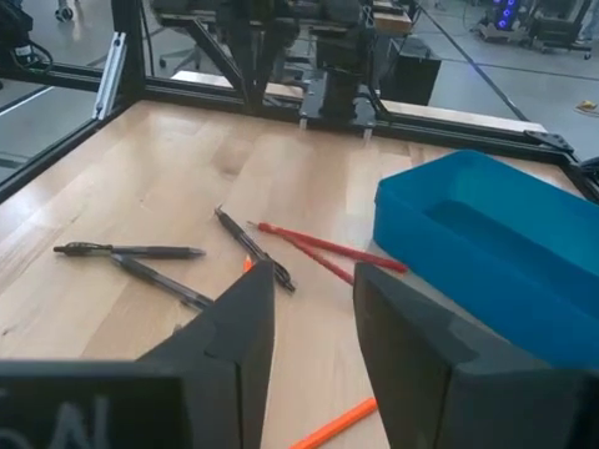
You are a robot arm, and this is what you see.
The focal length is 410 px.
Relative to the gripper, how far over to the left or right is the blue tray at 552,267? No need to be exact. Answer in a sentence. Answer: The left-right offset of the blue tray at 552,267 with respect to the end effector is 29 cm right.
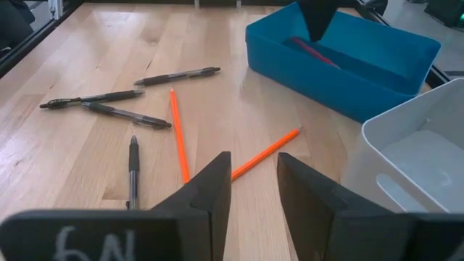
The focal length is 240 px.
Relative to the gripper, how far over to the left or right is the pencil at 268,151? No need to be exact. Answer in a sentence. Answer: The left-right offset of the pencil at 268,151 with respect to the end effector is 4 cm right.
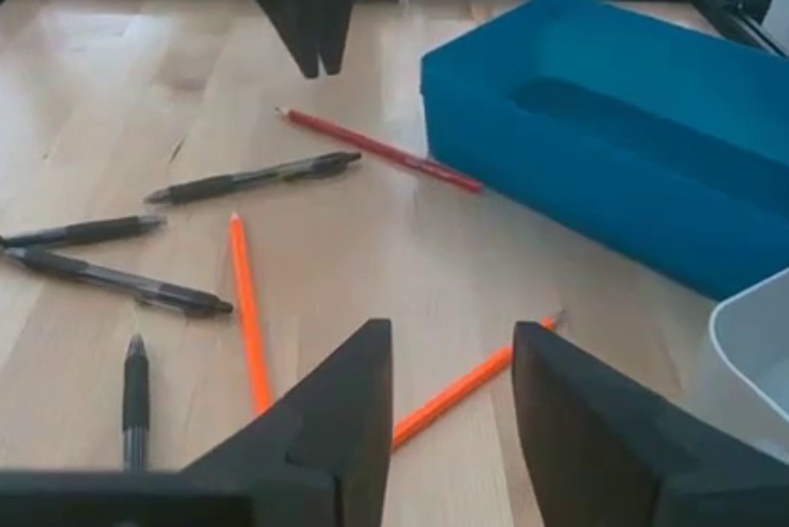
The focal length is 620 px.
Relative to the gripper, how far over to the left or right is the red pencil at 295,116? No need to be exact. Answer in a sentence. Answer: The left-right offset of the red pencil at 295,116 with respect to the end effector is 8 cm left.
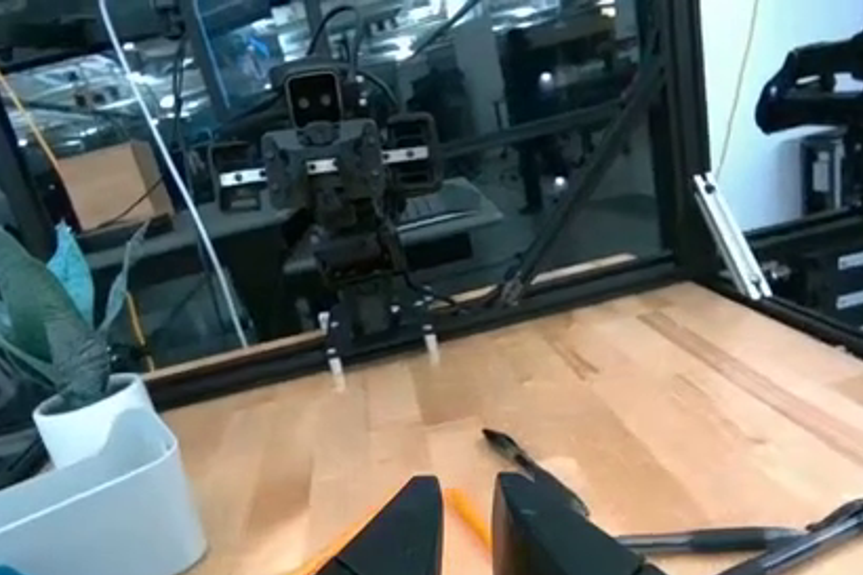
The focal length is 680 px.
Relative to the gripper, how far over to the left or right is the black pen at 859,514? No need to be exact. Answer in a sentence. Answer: The left-right offset of the black pen at 859,514 with respect to the end effector is 21 cm right.
